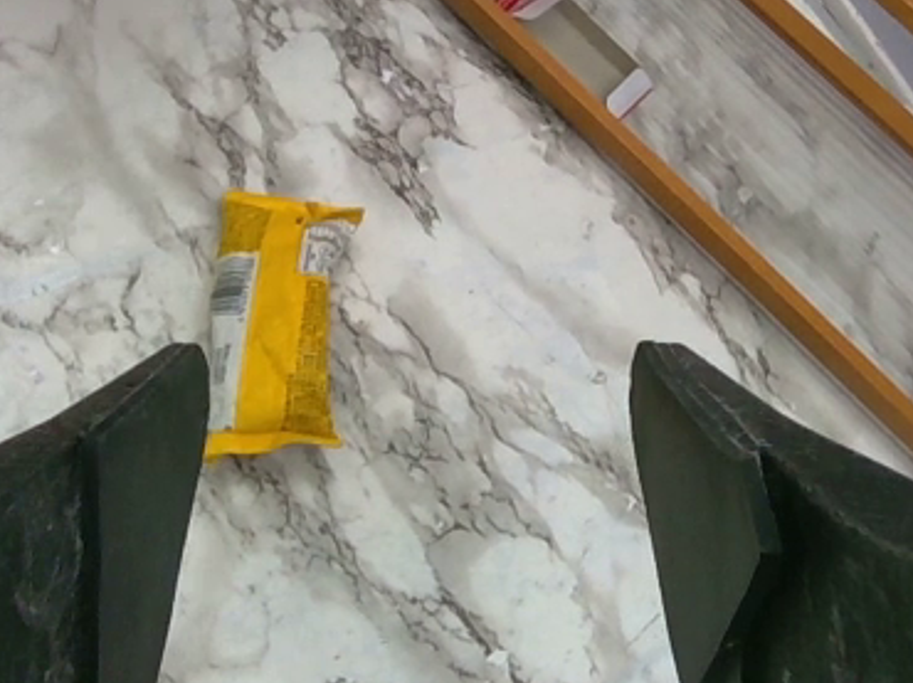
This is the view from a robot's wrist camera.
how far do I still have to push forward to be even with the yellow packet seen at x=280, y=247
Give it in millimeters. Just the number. 174
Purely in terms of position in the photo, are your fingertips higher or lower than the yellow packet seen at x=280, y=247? Lower.
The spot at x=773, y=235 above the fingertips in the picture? Yes.
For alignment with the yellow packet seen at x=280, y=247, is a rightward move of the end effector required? No.
